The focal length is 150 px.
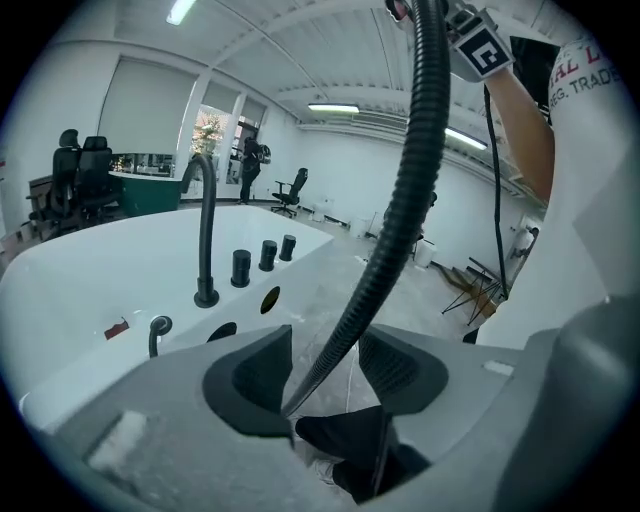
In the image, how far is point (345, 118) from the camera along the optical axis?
3.154 metres

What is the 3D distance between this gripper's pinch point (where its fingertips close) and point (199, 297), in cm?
30.4

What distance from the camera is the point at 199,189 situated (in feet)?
8.370

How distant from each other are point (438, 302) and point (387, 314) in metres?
1.130

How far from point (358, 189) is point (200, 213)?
3842 millimetres

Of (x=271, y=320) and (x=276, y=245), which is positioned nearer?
(x=276, y=245)

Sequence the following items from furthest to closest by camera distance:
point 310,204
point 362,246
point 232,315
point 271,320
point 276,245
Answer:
point 310,204 → point 362,246 → point 271,320 → point 276,245 → point 232,315

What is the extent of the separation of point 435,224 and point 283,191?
4.253 metres

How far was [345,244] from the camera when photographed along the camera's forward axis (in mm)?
2834

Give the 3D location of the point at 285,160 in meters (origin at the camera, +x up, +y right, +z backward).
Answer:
(2.840, -1.112, -4.129)

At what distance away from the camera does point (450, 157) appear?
2.412 metres

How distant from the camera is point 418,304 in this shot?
5.646 ft

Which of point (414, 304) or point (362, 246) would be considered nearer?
point (414, 304)

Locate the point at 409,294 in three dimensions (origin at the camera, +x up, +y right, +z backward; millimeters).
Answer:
(-583, 1229, -1905)

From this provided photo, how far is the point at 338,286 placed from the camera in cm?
153.0

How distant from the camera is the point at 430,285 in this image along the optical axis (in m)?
2.319

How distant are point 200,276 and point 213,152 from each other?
3.764 metres

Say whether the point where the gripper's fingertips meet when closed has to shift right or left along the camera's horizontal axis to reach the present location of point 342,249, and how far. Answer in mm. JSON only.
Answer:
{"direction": "right", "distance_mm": 343}

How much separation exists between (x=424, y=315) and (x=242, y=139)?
4.860 metres

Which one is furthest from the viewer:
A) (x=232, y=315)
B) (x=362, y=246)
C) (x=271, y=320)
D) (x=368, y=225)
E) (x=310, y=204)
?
(x=310, y=204)

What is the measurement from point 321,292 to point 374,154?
3.849 metres

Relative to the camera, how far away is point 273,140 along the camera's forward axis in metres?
3.493

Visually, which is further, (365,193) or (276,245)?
(365,193)

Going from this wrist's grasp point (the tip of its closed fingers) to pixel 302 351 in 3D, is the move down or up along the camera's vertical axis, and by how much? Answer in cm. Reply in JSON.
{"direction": "down", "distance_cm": 53.7}

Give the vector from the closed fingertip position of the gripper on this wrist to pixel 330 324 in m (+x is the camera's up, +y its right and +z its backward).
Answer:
(-0.472, 0.056, -0.935)

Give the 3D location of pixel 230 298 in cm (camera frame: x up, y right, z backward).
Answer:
(-10.3, -20.6, -30.3)

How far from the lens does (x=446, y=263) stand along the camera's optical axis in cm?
329.9
